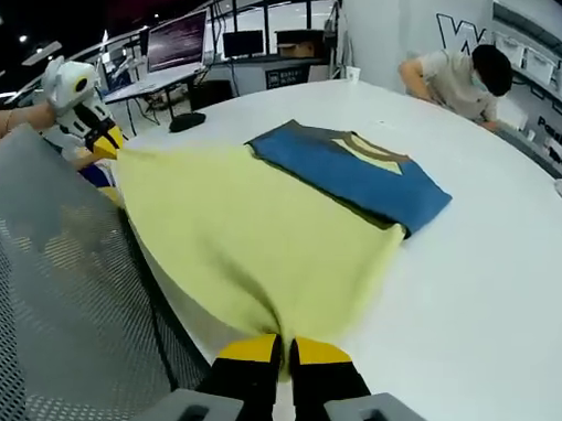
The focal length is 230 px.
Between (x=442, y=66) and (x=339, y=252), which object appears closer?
(x=339, y=252)

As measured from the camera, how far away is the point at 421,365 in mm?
142

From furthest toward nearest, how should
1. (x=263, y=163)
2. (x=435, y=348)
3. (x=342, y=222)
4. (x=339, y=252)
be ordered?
(x=263, y=163)
(x=342, y=222)
(x=339, y=252)
(x=435, y=348)

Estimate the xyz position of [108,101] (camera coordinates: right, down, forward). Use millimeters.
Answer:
(-653, -440, 646)

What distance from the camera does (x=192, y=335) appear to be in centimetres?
17.4

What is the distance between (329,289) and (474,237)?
9.57 inches

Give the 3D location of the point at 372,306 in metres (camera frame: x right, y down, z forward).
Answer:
(0.086, 0.088, 0.192)

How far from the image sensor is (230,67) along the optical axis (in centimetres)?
222.7

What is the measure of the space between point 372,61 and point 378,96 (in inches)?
71.77

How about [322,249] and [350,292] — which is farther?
[322,249]

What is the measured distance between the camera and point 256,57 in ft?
7.51

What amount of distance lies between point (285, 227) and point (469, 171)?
449 mm

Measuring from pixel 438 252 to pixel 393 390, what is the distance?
0.566 ft

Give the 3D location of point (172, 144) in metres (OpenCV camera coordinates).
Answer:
(-0.246, -0.156, 0.483)

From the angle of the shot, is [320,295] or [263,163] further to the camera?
[263,163]

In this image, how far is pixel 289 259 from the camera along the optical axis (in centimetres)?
21.7

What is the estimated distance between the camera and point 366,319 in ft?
0.60

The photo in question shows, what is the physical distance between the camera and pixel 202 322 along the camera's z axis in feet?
0.60

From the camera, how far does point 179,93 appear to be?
3518mm

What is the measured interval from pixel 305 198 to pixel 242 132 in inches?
10.90

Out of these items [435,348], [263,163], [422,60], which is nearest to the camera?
[435,348]

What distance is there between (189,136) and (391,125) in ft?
1.69

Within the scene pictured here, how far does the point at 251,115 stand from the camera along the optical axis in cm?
59.5
